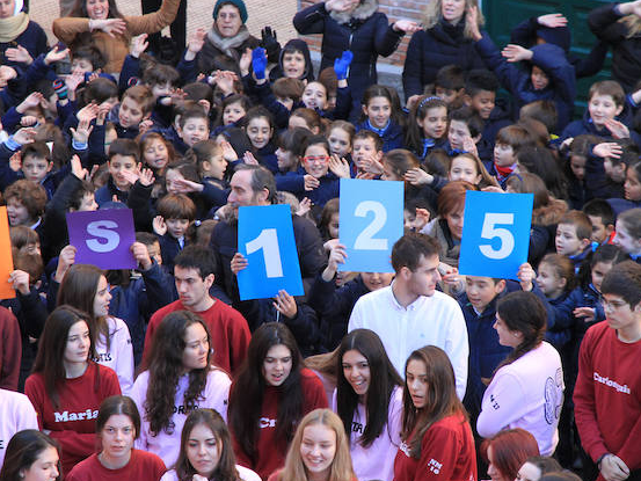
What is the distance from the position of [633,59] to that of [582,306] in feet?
23.0

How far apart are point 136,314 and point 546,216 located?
8.79 feet

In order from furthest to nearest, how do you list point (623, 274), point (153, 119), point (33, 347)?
point (153, 119) → point (33, 347) → point (623, 274)

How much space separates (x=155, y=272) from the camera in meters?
15.8

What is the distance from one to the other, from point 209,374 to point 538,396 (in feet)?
5.55

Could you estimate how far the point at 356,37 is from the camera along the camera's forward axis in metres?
22.9

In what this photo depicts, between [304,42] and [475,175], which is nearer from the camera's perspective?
[475,175]

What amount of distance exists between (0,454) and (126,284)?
313 centimetres

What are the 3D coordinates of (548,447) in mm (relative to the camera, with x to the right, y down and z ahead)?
(1146, 1041, 13536)

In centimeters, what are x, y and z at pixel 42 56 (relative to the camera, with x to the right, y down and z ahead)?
(-236, -156, 2289)

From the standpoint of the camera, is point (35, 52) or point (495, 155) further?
point (35, 52)

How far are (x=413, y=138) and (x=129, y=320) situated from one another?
437cm

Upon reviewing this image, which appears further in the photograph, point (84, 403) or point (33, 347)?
point (33, 347)

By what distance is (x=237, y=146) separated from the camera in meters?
19.6

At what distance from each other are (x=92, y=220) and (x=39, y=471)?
3.85 m

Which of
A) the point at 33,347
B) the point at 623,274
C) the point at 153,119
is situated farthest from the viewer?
the point at 153,119

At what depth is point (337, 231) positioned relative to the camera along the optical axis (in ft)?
54.4

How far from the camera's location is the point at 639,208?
16.4 meters

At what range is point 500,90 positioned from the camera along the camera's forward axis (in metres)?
25.2

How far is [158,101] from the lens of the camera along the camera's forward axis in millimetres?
21340

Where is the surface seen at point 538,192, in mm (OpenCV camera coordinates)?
(1369, -298, 16935)

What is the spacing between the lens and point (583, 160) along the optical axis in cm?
1858

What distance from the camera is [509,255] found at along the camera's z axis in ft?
48.9
